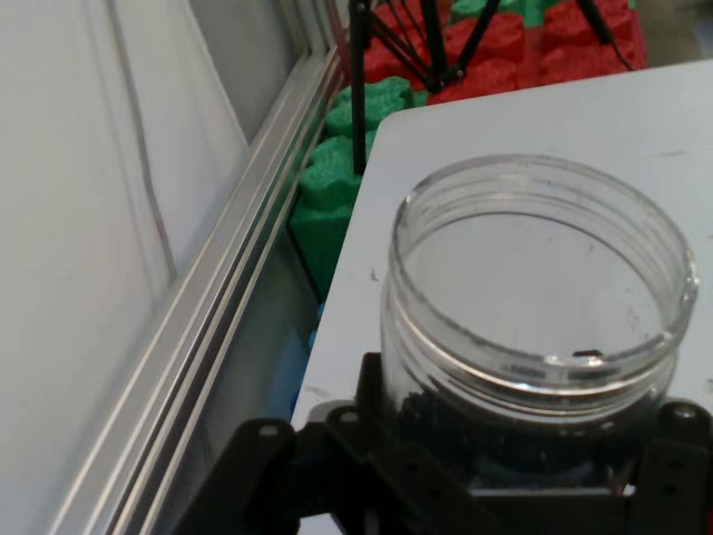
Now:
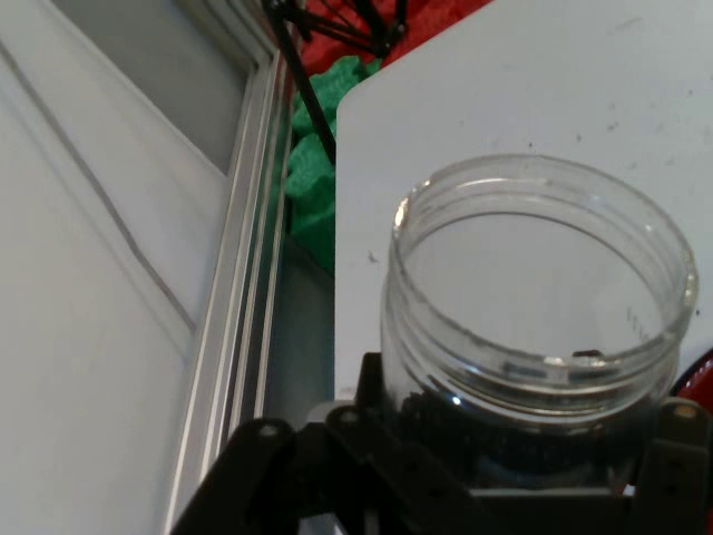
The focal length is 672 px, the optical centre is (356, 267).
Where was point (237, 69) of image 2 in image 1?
[291, 48]
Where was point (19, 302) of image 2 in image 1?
[27, 194]
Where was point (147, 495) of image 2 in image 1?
[79, 420]
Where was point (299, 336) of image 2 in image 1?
[260, 318]
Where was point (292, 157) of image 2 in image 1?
[317, 151]
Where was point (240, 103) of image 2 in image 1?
[283, 80]
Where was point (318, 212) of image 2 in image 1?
[324, 211]
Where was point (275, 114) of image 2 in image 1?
[314, 104]
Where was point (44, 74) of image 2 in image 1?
out of view
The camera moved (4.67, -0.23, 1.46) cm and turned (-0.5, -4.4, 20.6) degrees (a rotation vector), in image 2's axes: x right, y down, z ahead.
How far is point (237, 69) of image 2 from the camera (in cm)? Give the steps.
Match in image 1: (291, 48)
Lens distortion: small
Corrected for the turn = (291, 48) rotated by (0.5, 4.4, -20.6) degrees = (268, 71)
Disparity in x = 268 - 237 = 31 px
Pixels from centre = 268 - 356 = -88 px
Depth = (focal length * move right - pixels from centre * move ahead) / disparity = (672 * 4.67 - (-88) * 1.46) / 31 = (3138.24 - (-128.48)) / 31 = 3266.72 / 31 = 105.4 cm
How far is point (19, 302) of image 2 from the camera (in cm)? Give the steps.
Match in image 1: (27, 194)
Lens distortion: small
Corrected for the turn = (27, 194) rotated by (0.5, 4.4, -20.6) degrees = (82, 298)
Disparity in x = 82 - 19 = 63 px
Pixels from centre = 82 - 356 = -274 px
Depth = (focal length * move right - pixels from centre * move ahead) / disparity = (672 * 4.67 - (-274) * 1.46) / 63 = (3138.24 - (-400.04)) / 63 = 3538.28 / 63 = 56.2 cm
